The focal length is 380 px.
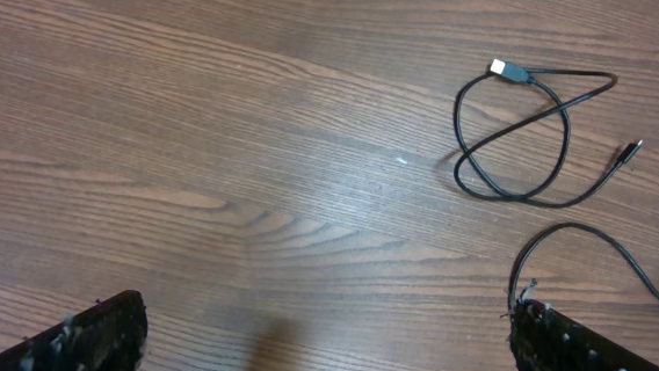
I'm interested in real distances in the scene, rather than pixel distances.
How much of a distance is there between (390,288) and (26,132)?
39.1 centimetres

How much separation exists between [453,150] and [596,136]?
169mm

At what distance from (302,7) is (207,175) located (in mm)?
205

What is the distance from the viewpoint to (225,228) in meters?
0.375

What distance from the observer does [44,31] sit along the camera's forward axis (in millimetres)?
378

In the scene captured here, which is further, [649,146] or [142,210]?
[649,146]

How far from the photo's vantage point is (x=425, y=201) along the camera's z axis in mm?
392

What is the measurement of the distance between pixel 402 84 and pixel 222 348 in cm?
32.4

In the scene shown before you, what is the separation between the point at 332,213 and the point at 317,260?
0.049m

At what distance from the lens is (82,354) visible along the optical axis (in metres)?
0.073

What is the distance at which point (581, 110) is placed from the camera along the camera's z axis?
0.415m

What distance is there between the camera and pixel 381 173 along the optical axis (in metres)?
0.391

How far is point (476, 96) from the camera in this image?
407 mm

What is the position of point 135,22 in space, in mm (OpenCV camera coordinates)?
(-200, -168, 386)

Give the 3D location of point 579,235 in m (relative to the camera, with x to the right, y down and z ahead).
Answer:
(0.271, 0.055, 0.402)

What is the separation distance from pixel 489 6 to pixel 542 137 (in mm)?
159

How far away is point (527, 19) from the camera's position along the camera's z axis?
42.0 centimetres

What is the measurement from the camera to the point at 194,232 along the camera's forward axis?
372 millimetres

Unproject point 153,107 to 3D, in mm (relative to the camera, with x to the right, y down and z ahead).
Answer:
(-177, -79, 380)

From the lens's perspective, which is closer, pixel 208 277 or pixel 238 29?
pixel 208 277
